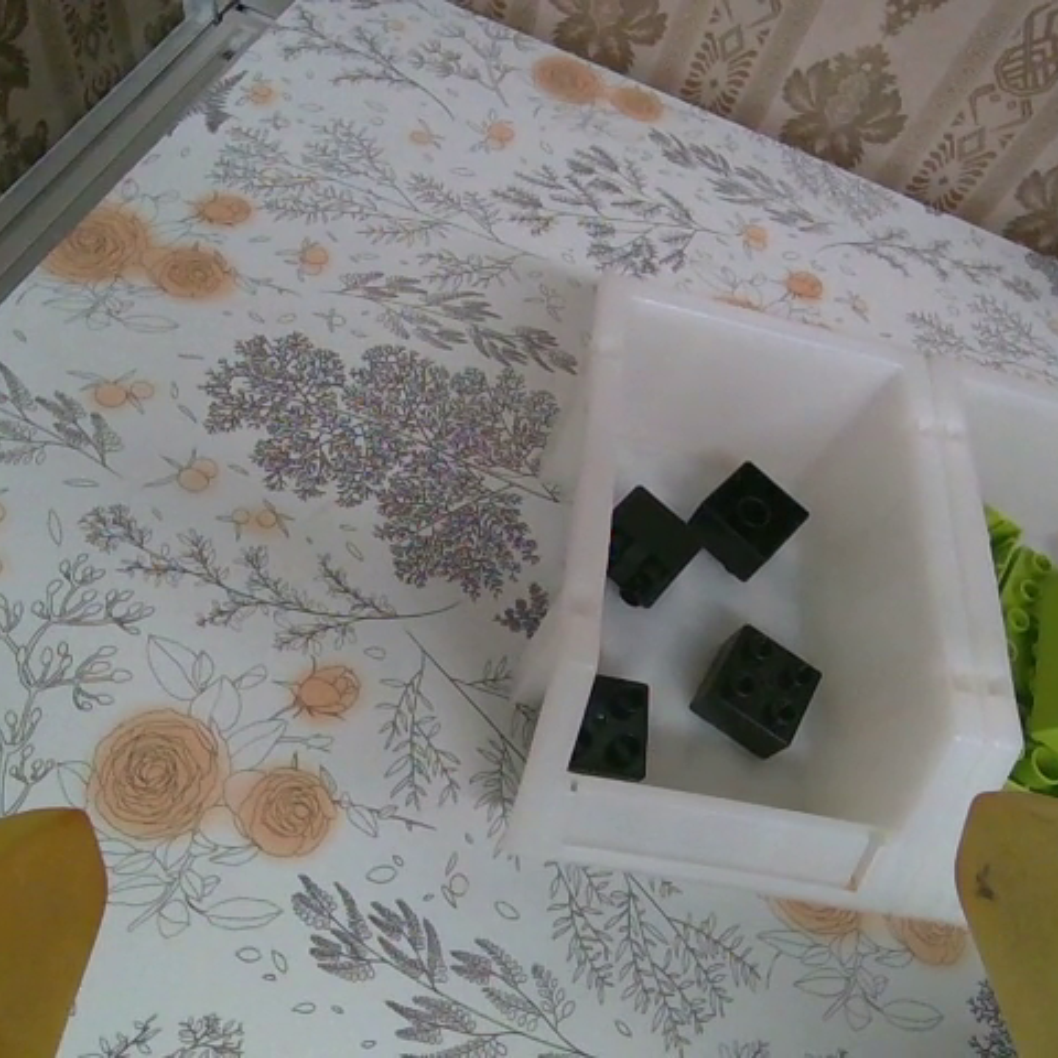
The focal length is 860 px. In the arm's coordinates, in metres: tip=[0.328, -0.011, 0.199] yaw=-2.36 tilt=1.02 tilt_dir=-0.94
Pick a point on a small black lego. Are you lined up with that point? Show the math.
Small black lego: pixel (609, 750)
Going straight down, the gripper lands at: (379, 971)
Error right in the image ≈ 0.066 m
Error up in the image ≈ 0.062 m
Image right, in the arm's axes = (cos(yaw), sin(yaw)) = (cos(-2.36), sin(-2.36)) = (-0.710, -0.704)
Image up, in the arm's axes = (-sin(yaw), cos(yaw)) = (0.704, -0.710)
Move = error right × image right + error up × image up = 0.066 × (-0.710, -0.704) + 0.062 × (0.704, -0.710) = (-0.003, -0.090) m
New position = tip + move = (0.328, -0.011) + (-0.003, -0.090) = (0.325, -0.101) m
Distance to move = √((-0.003)² + (-0.090)²) = 0.090 m
Lined up (within 0.02 m)? 0.090 ≥ 0.02, so no
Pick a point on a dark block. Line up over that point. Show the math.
Dark block: pixel (757, 688)
Going straight down, the gripper lands at: (379, 971)
Error right in the image ≈ 0.118 m
Error up in the image ≈ 0.085 m
Image right, in the arm's axes = (cos(yaw), sin(yaw)) = (cos(-2.36), sin(-2.36)) = (-0.710, -0.704)
Image up, in the arm's axes = (-sin(yaw), cos(yaw)) = (0.704, -0.710)
Move = error right × image right + error up × image up = 0.118 × (-0.710, -0.704) + 0.085 × (0.704, -0.710) = (-0.024, -0.143) m
New position = tip + move = (0.328, -0.011) + (-0.024, -0.143) = (0.304, -0.154) m
Distance to move = √((-0.024)² + (-0.143)²) = 0.145 m
Lined up already (within 0.02 m)? 0.145 ≥ 0.02, so no
